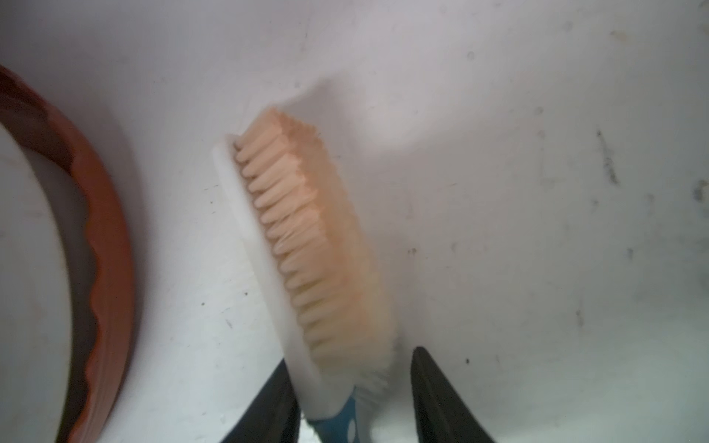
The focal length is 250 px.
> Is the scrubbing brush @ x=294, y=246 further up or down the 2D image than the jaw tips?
up
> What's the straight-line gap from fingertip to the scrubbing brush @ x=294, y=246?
0.049 m
